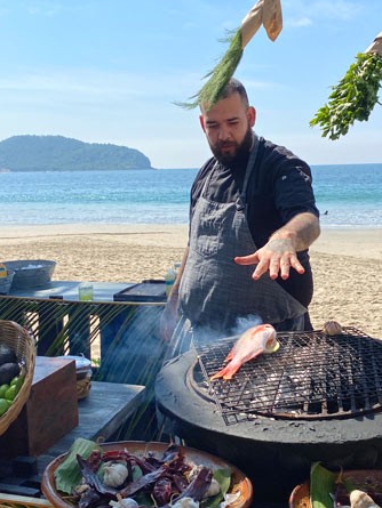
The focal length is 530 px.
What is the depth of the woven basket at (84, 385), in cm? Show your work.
Edges: (84, 374), (84, 399)
Actual size ≈ 13.8 cm
Size in the image = 399 − 374 = 25 px
Depth = focal length × actual size / size in the image = 530 × 13.8 / 25 = 292.6 cm
